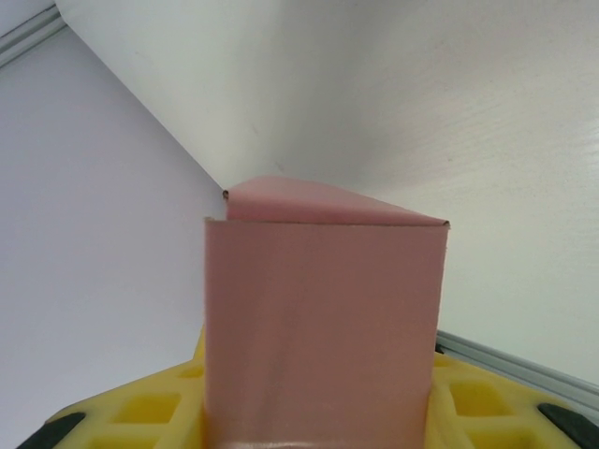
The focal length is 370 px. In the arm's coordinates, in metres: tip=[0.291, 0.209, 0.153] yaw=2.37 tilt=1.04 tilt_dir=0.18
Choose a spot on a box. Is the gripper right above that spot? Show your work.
Box: pixel (318, 318)
Going straight down, the gripper lands at: (578, 66)
Offset right in the picture ≈ -0.004 m
Offset up in the picture ≈ 0.035 m (measured parallel to the ground, though from here the point appears below the landing spot)
Picture right, in the arm's axes = (cos(yaw), sin(yaw)) = (cos(2.37), sin(2.37)) = (-0.717, 0.697)
Picture up, in the arm's axes = (-sin(yaw), cos(yaw)) = (-0.697, -0.717)
Move = offset right * picture right + offset up * picture up = -0.004 * (-0.717, 0.697) + 0.035 * (-0.697, -0.717) = (-0.022, -0.028) m
New position = tip + move = (0.291, 0.209) + (-0.022, -0.028) = (0.269, 0.181) m
Length of the move = sqrt((-0.022)^2 + (-0.028)^2) = 0.036 m
Lined up (within 0.02 m)? 0.036 >= 0.02, so no
